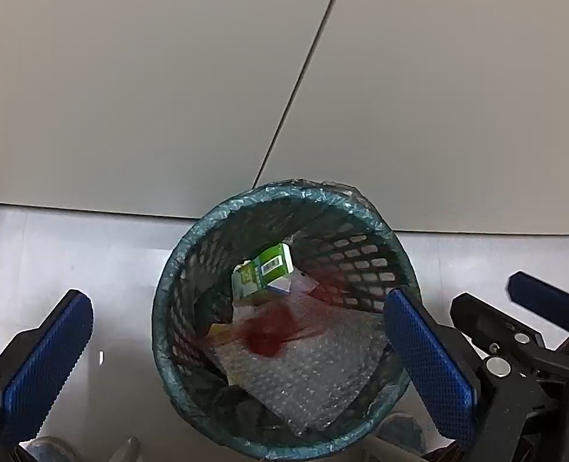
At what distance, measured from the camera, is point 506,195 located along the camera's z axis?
429 millimetres

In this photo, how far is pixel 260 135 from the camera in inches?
11.36

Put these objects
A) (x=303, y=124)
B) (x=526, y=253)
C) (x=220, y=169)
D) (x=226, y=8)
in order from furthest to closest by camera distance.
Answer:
(x=526, y=253), (x=220, y=169), (x=303, y=124), (x=226, y=8)

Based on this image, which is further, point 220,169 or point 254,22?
point 220,169

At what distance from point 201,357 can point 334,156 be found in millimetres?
323

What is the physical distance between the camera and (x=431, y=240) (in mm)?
694

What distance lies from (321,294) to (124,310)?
311 mm

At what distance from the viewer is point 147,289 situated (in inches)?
21.77

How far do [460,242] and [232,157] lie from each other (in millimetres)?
587

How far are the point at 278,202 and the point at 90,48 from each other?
0.241m

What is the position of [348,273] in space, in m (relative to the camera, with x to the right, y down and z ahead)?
(0.083, 0.056, 0.466)

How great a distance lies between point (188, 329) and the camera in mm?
455

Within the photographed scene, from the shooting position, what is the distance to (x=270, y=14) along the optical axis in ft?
0.546

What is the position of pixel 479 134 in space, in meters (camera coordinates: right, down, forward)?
(0.177, -0.080, 0.282)

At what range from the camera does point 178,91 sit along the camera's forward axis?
0.743 ft

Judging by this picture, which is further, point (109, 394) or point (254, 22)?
point (109, 394)

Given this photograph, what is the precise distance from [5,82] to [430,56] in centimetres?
29.4

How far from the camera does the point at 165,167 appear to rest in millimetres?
340

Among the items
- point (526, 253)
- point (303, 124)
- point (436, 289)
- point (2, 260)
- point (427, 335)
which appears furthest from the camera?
point (526, 253)

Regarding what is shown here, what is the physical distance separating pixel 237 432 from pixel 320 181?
0.266 m

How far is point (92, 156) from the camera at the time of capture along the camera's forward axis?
30.8 cm

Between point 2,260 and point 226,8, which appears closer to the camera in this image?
point 226,8

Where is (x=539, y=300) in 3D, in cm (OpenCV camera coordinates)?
(13.8, 4.0, 15.7)
